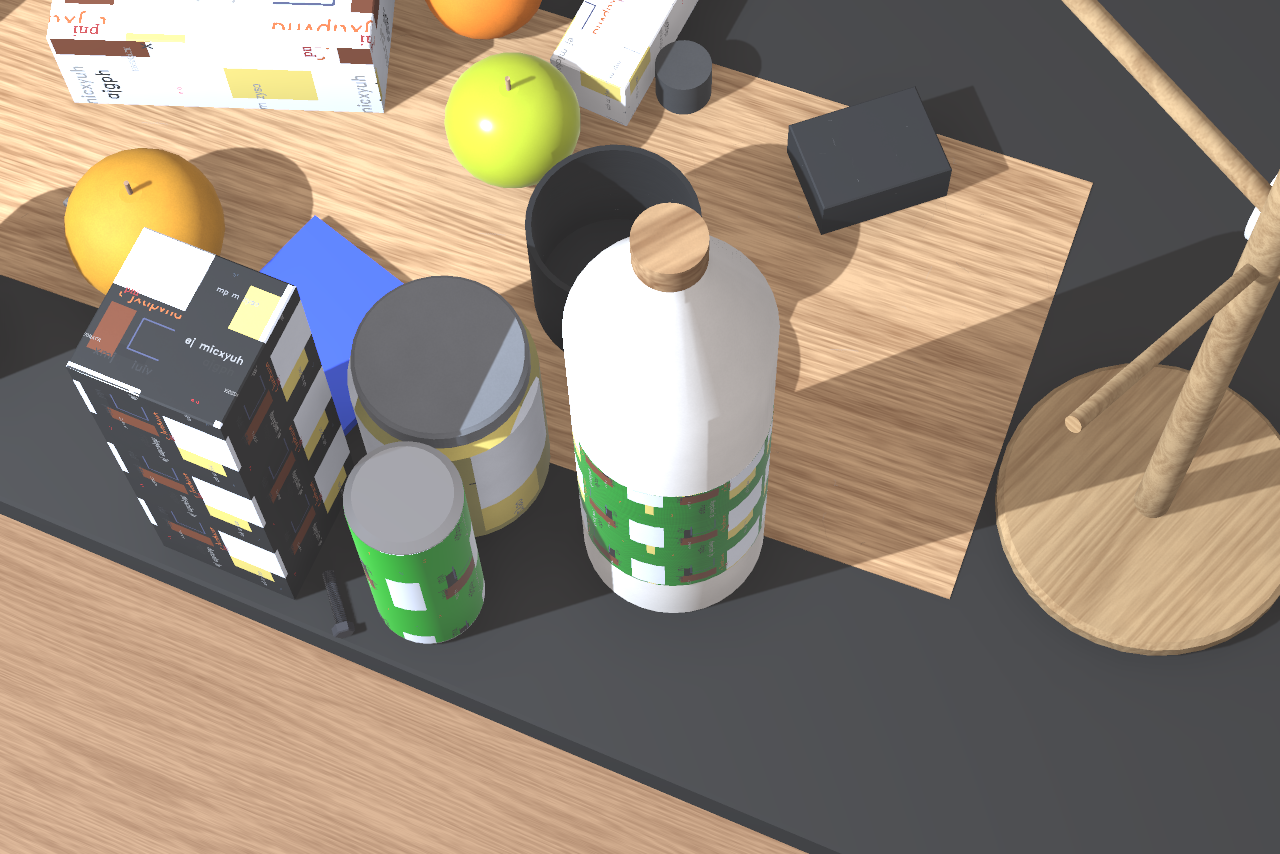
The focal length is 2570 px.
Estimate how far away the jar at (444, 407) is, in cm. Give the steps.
Real size ≈ 8.4 cm
Endpoints: (358, 425), (542, 388)
Size in pixels = √((542 - 358)² + (425 - 388)²) = 188 px
Depth = focal length · real size / size in pixels = 2570 · 8.4 / 188 = 114.8 cm
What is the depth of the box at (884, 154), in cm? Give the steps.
Real size ≈ 7.3 cm
Endpoints: (799, 181), (937, 138)
Size in pixels = √((937 - 799)² + (181 - 138)²) = 145 px
Depth = focal length · real size / size in pixels = 2570 · 7.3 / 145 = 129.4 cm
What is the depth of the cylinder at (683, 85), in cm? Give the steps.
Real size ≈ 3.8 cm
Endpoints: (683, 40), (683, 114)
Size in pixels = 114 - 40 = 74 px
Depth = focal length · real size / size in pixels = 2570 · 3.8 / 74 = 132.0 cm
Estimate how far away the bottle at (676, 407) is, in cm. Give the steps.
Real size ≈ 8.5 cm
Endpoints: (569, 400), (772, 415)
Size in pixels = √((772 - 569)² + (415 - 400)²) = 204 px
Depth = focal length · real size / size in pixels = 2570 · 8.5 / 204 = 107.1 cm
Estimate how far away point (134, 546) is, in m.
1.25
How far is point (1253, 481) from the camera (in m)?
1.24
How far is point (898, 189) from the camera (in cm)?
129.3
